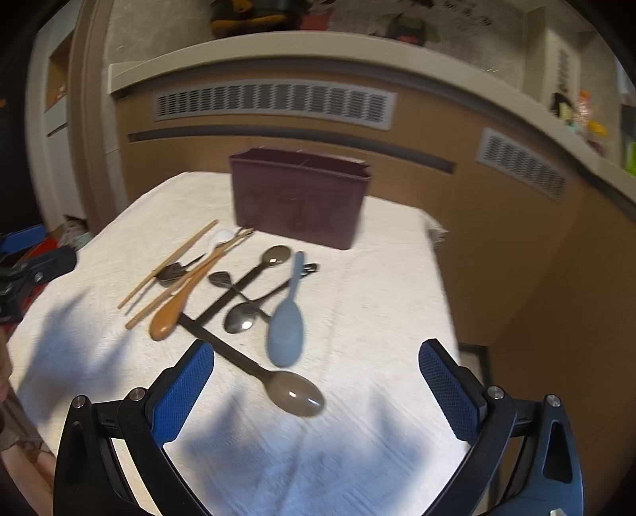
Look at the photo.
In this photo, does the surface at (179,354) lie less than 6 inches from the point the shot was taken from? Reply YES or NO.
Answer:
NO.
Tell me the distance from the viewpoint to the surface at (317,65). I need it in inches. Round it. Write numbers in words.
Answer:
Fourteen inches.
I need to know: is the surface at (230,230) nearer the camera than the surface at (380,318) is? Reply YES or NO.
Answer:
NO.
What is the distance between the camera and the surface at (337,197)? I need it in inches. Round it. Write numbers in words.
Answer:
Eleven inches.
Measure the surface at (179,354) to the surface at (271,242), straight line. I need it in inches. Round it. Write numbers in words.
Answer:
Eight inches.
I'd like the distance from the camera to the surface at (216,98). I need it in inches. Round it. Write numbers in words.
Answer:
Sixteen inches.
